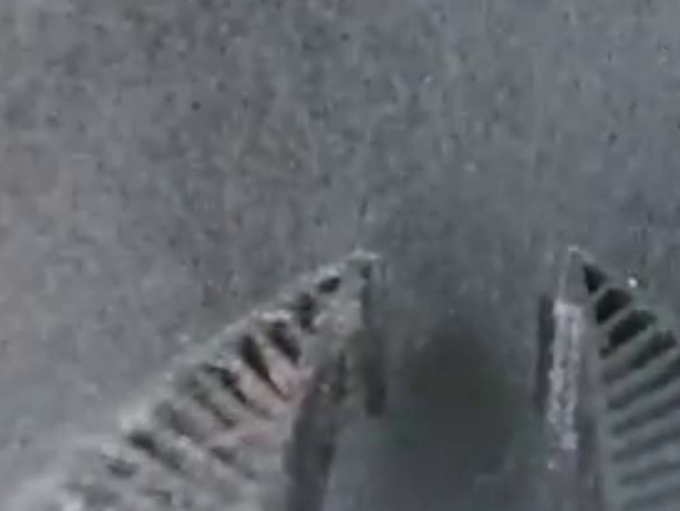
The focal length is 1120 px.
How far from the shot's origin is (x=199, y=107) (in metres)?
0.138

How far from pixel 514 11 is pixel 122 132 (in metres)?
0.050

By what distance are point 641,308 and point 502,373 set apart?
0.029 metres

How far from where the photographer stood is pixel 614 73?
0.134 meters

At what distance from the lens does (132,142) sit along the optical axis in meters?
0.139

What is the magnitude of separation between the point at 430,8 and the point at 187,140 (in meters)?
0.034

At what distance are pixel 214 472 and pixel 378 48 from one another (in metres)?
0.058

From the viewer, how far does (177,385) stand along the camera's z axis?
0.356ft

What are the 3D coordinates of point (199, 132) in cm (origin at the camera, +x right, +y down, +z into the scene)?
(-1.7, -1.5, 13.8)

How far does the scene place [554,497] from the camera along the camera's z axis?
5.64 inches

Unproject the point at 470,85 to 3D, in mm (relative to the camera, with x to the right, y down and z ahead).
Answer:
(16, -21, 136)

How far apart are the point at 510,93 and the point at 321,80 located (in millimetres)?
23

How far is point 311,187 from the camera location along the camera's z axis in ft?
0.452

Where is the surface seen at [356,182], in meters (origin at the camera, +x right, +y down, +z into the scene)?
(0.002, -0.009, 0.137)

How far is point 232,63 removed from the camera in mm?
138

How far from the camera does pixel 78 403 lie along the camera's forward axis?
141 millimetres

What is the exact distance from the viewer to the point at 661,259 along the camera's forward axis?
135mm

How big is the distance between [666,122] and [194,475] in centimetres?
7.1
